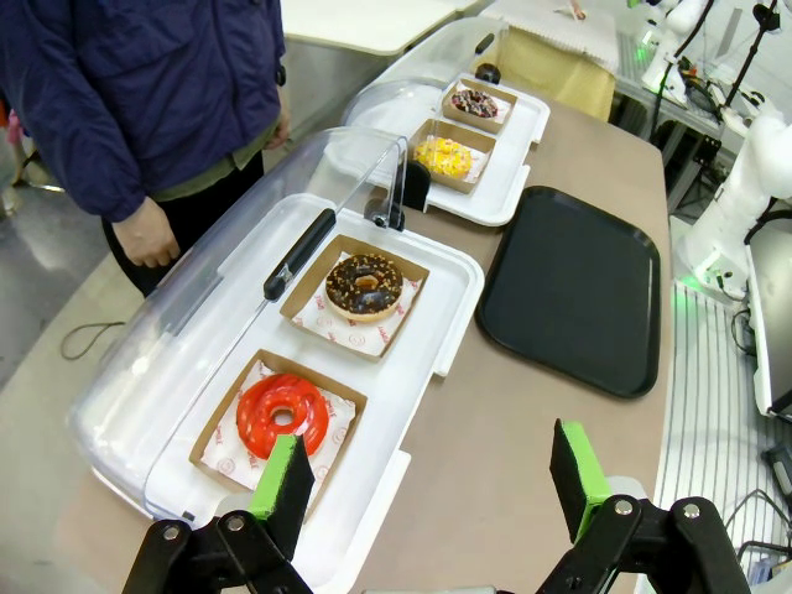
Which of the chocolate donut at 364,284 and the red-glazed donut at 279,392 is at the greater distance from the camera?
Probably the chocolate donut.

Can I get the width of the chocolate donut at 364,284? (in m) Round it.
The chocolate donut at 364,284: about 0.09 m.

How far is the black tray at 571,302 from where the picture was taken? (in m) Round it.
I'd estimate 0.59 m.

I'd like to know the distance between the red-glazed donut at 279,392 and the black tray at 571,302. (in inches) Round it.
Approximately 16 in.

